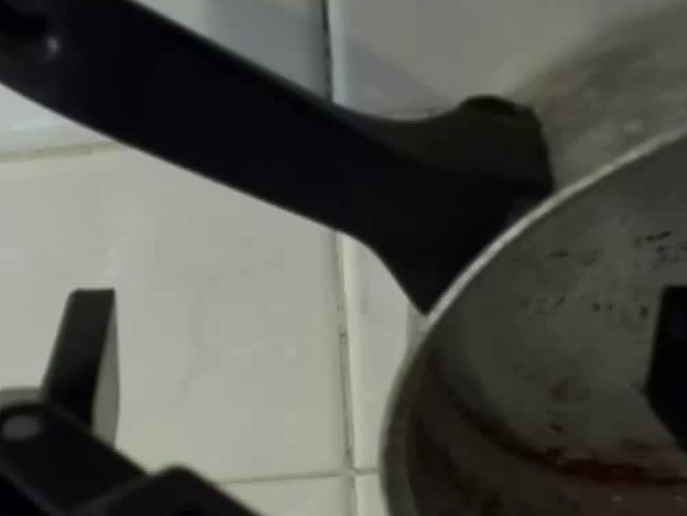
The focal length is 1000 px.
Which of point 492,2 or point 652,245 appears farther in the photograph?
point 652,245

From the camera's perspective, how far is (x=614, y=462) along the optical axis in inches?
11.11

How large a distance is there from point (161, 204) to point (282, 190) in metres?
0.067

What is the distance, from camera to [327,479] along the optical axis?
291 mm

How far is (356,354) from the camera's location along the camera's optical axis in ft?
0.856

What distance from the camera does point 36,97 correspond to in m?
0.145

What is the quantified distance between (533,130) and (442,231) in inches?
1.15

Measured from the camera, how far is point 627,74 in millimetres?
190

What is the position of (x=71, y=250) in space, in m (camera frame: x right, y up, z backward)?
(-0.064, 0.002, -0.230)

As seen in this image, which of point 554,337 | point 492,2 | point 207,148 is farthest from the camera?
point 554,337

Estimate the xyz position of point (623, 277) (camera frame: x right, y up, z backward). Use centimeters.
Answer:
(6.3, -0.4, -24.2)

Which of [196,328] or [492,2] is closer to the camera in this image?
[492,2]

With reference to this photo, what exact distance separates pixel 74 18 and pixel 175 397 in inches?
5.76

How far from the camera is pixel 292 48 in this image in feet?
0.671

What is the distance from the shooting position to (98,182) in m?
0.219

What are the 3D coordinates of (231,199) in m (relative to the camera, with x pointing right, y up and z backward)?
(-0.026, 0.013, -0.226)

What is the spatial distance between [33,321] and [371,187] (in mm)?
113

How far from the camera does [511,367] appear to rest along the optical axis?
0.258 m

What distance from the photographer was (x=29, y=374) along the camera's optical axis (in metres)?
0.253

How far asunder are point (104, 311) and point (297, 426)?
138 mm

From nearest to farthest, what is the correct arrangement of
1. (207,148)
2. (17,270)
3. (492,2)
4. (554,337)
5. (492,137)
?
(207,148), (492,137), (492,2), (17,270), (554,337)

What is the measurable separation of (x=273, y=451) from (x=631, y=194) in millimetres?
119

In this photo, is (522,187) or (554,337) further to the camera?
(554,337)
